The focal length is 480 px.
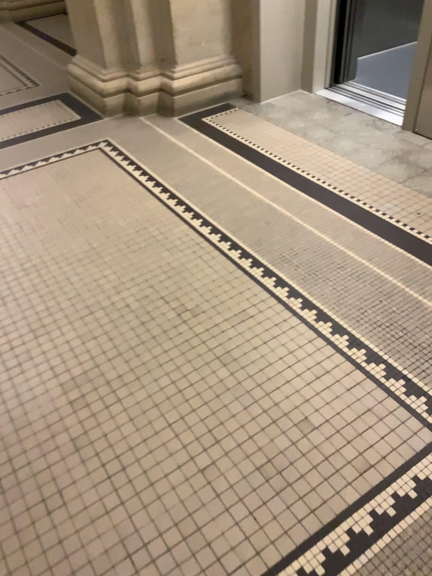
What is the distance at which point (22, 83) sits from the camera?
408 centimetres

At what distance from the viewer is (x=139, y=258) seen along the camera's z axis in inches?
83.3

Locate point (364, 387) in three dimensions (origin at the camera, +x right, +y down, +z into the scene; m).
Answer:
(0.47, 0.33, 1.52)

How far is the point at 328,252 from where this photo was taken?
6.79 ft

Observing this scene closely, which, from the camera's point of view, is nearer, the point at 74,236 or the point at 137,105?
the point at 74,236

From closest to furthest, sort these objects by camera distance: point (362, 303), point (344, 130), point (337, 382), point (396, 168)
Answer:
point (337, 382)
point (362, 303)
point (396, 168)
point (344, 130)

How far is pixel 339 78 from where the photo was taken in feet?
12.8

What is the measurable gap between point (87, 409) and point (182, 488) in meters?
0.41

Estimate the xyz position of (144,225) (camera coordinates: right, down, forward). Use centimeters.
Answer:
(-34, -27, 232)

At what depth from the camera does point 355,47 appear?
4.03m

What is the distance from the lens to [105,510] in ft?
4.20

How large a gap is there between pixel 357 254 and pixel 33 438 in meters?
1.42

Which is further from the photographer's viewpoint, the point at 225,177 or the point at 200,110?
the point at 200,110

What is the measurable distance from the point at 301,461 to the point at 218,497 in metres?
0.25

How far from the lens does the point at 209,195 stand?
2482mm

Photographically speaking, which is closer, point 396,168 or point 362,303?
point 362,303

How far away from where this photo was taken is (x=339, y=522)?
1.22 metres

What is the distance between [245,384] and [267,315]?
0.34m

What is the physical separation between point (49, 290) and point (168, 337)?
59cm

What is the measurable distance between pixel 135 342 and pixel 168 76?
2224mm

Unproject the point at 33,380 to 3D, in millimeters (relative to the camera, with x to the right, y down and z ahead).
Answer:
(-614, 333, 1633)

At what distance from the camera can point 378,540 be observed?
46.3 inches

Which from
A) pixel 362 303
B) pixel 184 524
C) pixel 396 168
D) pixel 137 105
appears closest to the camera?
pixel 184 524
